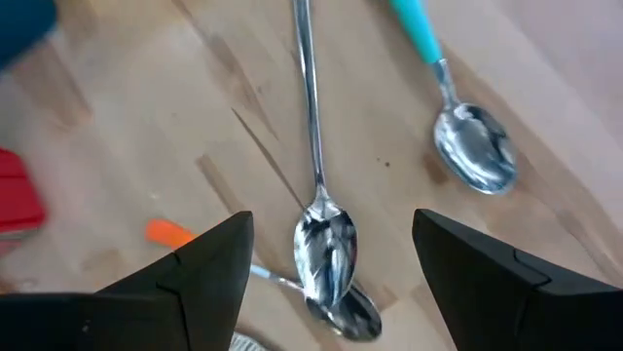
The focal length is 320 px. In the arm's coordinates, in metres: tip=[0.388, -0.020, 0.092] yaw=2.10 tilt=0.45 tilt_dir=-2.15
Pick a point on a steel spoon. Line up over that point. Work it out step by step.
Steel spoon: at (326, 243)
Going straight down, the gripper lands at: (358, 207)
Error right in the picture ≈ -0.019 m
Error up in the picture ≈ -0.020 m
Picture right, in the arm's axes = (cos(yaw), sin(yaw)) = (cos(2.10), sin(2.10)) = (-0.505, 0.863)
Picture up, in the arm's axes = (-sin(yaw), cos(yaw)) = (-0.863, -0.505)
Move = error right × picture right + error up × picture up = -0.019 × (-0.505, 0.863) + (-0.020) × (-0.863, -0.505) = (0.027, -0.006) m
Goal = tip + move = (0.388, -0.020) + (0.027, -0.006) = (0.415, -0.026) m
Distance to move = √(0.027² + (-0.006)²) = 0.028 m
Lined up to begin with (within 0.02 m)? 0.028 ≥ 0.02, so no
